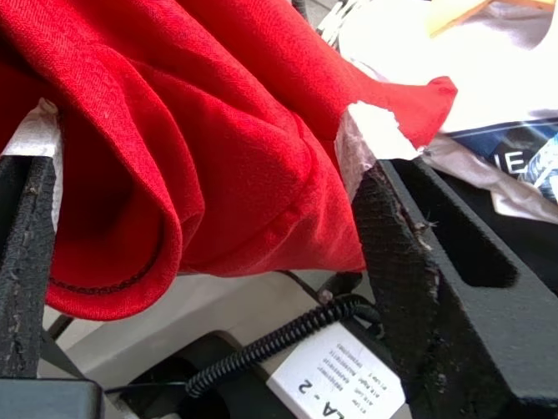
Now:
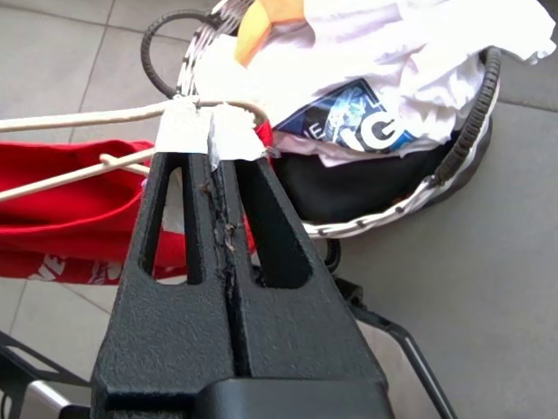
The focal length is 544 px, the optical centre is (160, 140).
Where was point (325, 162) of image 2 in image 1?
[498, 206]
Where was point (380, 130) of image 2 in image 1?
out of view
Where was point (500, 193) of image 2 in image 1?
out of view
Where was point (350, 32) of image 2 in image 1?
out of view
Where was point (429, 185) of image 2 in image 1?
out of view
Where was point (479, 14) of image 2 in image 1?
out of view
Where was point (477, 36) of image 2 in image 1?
out of view
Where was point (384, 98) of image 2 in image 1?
out of view
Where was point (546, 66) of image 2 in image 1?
out of view
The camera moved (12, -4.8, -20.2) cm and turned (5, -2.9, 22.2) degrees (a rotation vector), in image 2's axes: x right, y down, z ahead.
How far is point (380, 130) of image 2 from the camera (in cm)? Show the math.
Same point in image 1: out of view, so can't triangulate
Estimated depth ~ 59.1 cm
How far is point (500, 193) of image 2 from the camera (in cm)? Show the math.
Same point in image 1: out of view, so can't triangulate
Estimated depth ~ 80.6 cm
